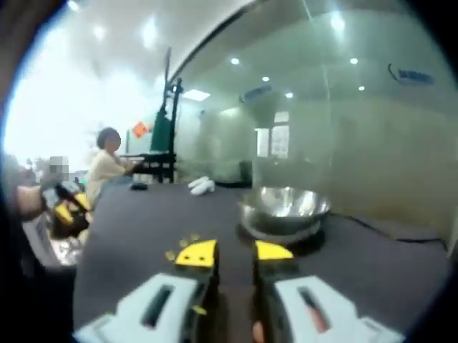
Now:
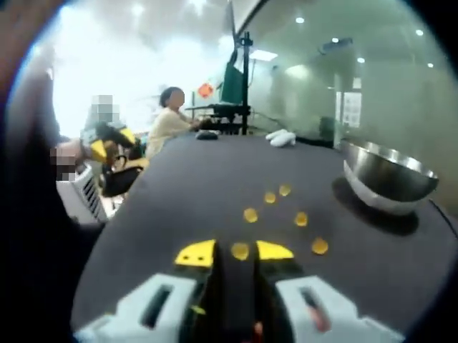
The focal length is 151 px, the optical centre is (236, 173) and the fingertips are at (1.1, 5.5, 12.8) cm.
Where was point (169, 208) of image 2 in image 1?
[115, 252]
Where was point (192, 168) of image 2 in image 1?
[127, 221]
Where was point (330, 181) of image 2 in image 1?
[234, 224]
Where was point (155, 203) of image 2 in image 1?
[105, 249]
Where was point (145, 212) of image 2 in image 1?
[100, 256]
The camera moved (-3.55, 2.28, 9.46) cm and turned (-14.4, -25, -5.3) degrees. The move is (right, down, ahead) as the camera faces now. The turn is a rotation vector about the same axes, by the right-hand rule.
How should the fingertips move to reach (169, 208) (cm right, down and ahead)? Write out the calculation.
Match in image 1: (115, 252)
Lens distortion: too large to triangulate
Estimated depth ≈ 17.5 cm
Right of the camera ≈ -8.6 cm
Down from the camera ≈ 4.5 cm
From the fingertips = (right, down, depth) − fingertips = (-8.6, 4.5, 17.5) − (1.1, 5.5, 12.8) = (-9.7, -1.0, 4.7) cm
Would the fingertips close on that exact spot? no
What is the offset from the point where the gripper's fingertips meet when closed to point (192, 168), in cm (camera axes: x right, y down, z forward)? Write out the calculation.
Match in image 1: (127, 221)
Lens distortion: too large to triangulate
Estimated depth ≈ 30.6 cm
Right of the camera ≈ -9.1 cm
Down from the camera ≈ -0.9 cm
From the fingertips = (right, down, depth) − fingertips = (-9.1, -0.9, 30.6) − (1.1, 5.5, 12.8) = (-10.2, -6.4, 17.8) cm
Would the fingertips close on that exact spot? no
